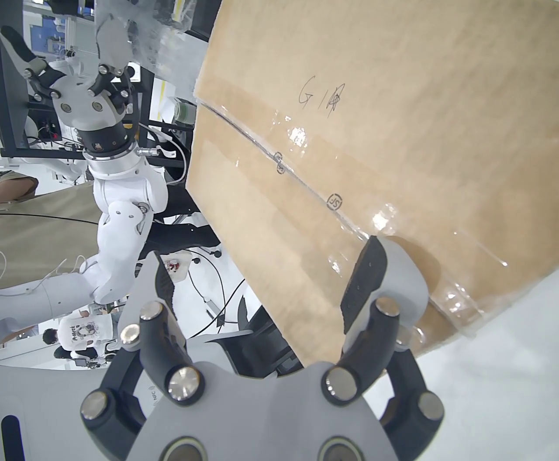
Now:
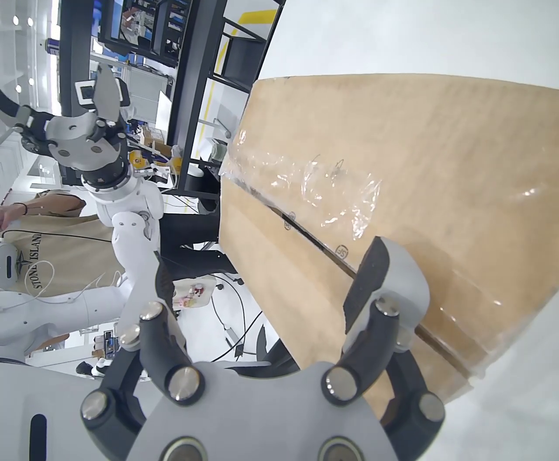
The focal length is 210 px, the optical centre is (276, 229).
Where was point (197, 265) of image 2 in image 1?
[170, 241]
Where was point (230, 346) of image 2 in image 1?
[212, 318]
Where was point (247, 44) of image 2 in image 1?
out of view
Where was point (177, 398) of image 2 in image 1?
on the gripper
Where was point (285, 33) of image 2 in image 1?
out of view
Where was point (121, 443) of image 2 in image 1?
on the gripper
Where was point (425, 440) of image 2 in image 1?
on the gripper
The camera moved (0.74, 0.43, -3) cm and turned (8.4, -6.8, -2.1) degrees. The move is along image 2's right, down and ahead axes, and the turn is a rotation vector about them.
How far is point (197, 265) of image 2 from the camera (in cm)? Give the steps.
In image 1: (170, 241)
Lens distortion: small
Corrected for the turn = (170, 241) rotated by (-8.4, 6.8, 2.1) degrees = (197, 268)
Shift in y = 268 - 265 = 3 px, too small to triangulate
Depth by eye ≈ 95.5 cm
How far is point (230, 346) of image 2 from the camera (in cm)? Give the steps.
In image 1: (212, 318)
Lens distortion: small
Corrected for the turn = (212, 318) rotated by (-8.4, 6.8, 2.1) degrees = (231, 351)
Shift in y = 351 - 346 = 5 px, too small to triangulate
Depth by eye ≈ 155.7 cm
